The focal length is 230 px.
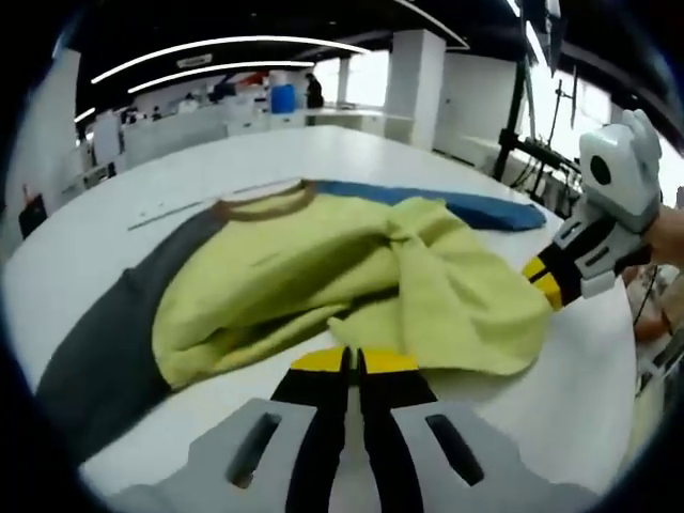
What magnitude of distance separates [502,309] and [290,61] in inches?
254.93

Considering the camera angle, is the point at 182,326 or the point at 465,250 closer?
the point at 182,326

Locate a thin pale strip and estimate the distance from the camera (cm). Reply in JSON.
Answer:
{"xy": [175, 211], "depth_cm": 24.1}

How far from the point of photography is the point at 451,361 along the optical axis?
96 mm

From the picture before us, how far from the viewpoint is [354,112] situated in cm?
248.6

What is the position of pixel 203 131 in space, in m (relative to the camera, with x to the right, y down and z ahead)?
(-0.609, -0.495, 0.689)

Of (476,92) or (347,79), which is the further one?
(347,79)

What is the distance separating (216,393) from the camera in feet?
0.30

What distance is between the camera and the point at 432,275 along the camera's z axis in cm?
13.7

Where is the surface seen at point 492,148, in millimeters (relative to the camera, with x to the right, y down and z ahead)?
(1136, -838, 1425)

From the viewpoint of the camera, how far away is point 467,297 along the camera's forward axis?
0.14 metres

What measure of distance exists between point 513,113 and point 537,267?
2.184 ft

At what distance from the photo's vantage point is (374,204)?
0.839 feet

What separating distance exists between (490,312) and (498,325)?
12 millimetres

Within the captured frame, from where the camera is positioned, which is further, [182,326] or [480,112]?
[480,112]

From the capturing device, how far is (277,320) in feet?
0.43

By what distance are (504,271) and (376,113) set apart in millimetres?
3252

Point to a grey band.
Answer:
(107, 330)

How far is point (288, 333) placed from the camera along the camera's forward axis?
4.94 inches
